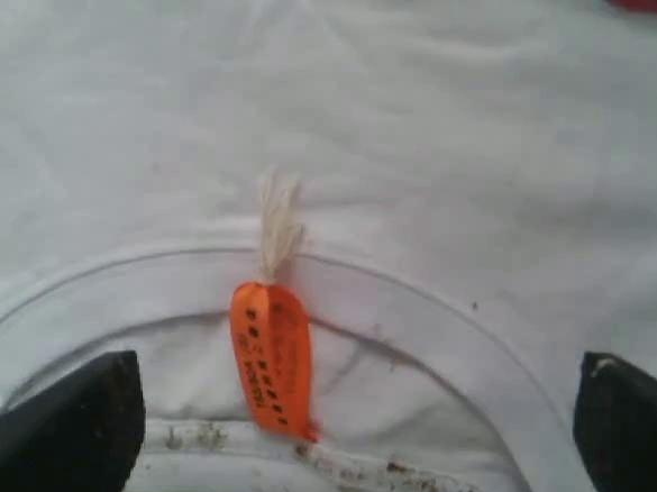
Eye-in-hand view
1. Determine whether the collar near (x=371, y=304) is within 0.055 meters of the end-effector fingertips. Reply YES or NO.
YES
